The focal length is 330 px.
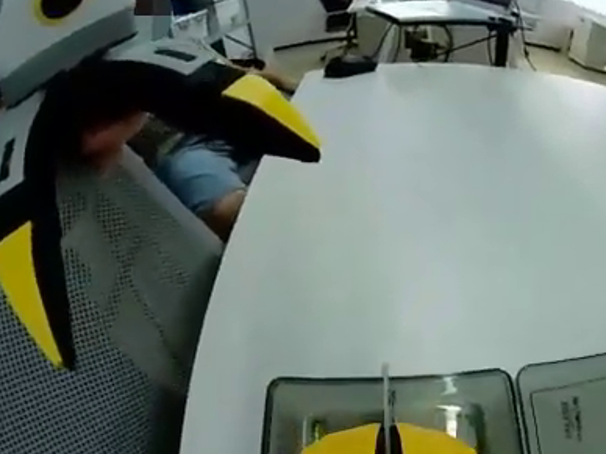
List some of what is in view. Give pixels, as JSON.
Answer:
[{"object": "thin divider", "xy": [384, 395]}, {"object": "dual guide fixture", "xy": [452, 406]}, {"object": "grey mesh chair", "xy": [52, 429]}]

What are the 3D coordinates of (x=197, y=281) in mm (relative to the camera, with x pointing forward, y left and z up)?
(274, 93, -44)

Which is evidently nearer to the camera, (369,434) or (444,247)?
(369,434)

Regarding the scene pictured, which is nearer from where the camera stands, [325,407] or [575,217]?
[325,407]

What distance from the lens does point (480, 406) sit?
0.409ft

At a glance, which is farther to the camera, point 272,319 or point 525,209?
point 525,209

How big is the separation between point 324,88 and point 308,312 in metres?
0.445

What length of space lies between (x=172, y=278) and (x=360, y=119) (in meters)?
0.310

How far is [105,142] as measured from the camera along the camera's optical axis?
0.155 meters

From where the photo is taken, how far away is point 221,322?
23.8 centimetres

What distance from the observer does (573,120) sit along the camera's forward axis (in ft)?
1.198

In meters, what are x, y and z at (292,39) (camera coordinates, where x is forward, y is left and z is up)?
(4.309, 0.287, 2.753)

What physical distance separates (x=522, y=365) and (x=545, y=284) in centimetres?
7.3

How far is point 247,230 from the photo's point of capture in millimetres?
306

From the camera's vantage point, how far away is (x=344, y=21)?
317.1cm

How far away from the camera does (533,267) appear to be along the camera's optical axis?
0.206 meters

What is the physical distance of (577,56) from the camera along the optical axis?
2.818 metres

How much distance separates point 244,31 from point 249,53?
0.313 m
